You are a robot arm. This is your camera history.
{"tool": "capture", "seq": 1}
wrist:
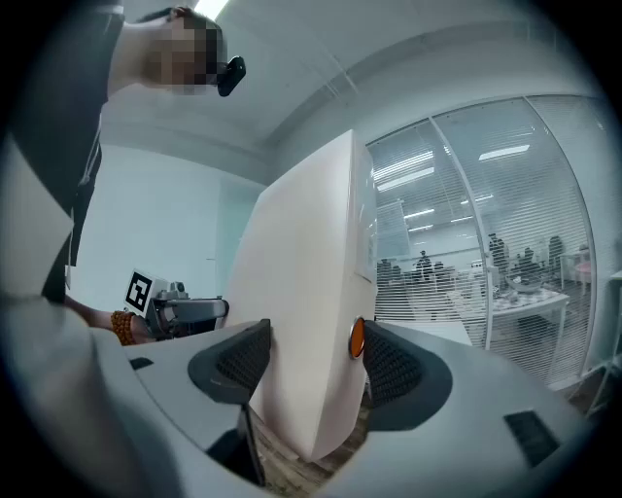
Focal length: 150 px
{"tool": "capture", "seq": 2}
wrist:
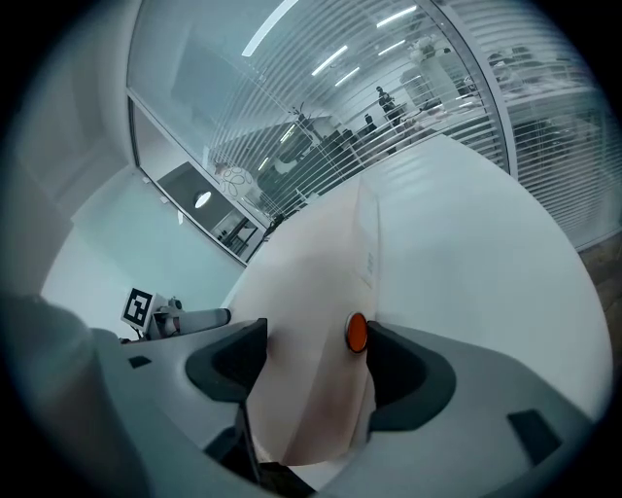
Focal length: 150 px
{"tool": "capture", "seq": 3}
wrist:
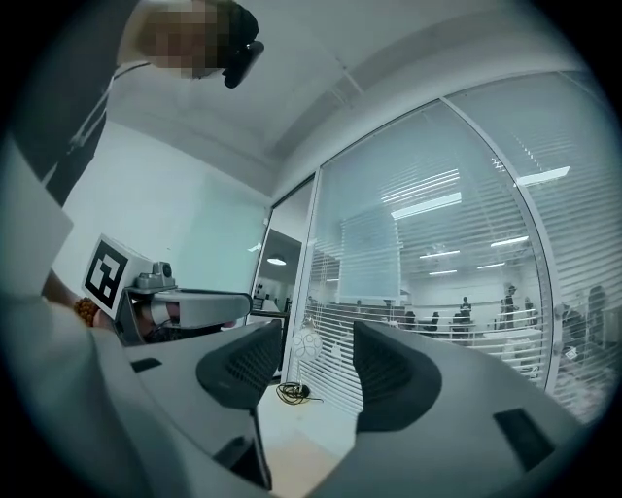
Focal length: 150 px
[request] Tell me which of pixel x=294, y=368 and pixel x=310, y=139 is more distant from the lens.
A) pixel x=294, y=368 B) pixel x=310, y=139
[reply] B)
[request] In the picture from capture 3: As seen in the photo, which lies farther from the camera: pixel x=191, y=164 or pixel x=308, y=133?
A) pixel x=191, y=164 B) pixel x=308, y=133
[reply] B)
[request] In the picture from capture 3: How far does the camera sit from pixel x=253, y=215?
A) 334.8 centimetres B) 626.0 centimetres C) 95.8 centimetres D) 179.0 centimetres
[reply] D)
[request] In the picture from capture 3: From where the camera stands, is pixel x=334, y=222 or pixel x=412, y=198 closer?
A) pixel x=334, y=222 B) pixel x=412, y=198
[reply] B)
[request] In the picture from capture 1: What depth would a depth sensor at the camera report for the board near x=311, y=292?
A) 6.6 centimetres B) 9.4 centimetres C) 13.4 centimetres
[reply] B)
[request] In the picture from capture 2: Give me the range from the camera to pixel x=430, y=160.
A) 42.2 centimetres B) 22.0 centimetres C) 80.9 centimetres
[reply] B)
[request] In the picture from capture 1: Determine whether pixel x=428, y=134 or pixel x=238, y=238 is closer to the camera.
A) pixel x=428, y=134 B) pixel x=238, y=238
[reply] A)
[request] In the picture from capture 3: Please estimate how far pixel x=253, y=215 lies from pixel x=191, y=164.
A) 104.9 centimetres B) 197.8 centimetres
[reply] A)
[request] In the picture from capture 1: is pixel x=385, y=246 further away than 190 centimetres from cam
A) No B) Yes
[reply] A)
